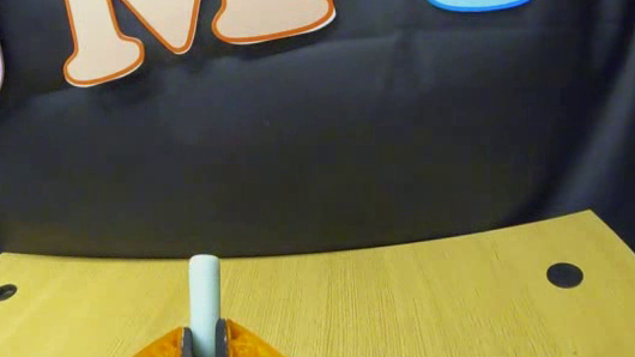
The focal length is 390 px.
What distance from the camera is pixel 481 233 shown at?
559 millimetres

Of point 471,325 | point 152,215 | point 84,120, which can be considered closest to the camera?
point 471,325

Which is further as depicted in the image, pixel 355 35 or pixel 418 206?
pixel 418 206

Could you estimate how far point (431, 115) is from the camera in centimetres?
47.0

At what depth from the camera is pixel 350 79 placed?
0.447m

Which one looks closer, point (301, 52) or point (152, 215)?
point (301, 52)

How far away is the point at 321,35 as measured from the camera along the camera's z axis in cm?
42.4

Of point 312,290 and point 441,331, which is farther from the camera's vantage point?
point 312,290

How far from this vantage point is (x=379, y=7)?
41.3 cm

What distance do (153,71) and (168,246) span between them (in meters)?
0.302

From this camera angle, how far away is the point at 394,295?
45.1 centimetres

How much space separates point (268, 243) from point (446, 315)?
0.279 metres

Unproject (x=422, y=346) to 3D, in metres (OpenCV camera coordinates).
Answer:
(0.123, 0.196, 0.362)

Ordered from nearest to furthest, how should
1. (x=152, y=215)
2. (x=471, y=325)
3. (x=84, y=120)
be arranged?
(x=471, y=325) → (x=84, y=120) → (x=152, y=215)

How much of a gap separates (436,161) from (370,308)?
0.226m

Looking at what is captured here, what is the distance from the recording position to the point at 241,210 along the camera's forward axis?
0.524 metres

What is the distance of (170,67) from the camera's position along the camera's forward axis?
1.408 feet

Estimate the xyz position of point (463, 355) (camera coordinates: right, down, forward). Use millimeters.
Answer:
(165, 201, 340)

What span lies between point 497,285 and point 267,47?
1.420 ft

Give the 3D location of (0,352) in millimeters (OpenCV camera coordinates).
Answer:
(-384, 274, 322)

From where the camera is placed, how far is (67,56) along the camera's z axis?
16.06 inches

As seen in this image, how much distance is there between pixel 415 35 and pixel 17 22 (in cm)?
54.2

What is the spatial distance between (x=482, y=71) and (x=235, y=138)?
33.7 cm
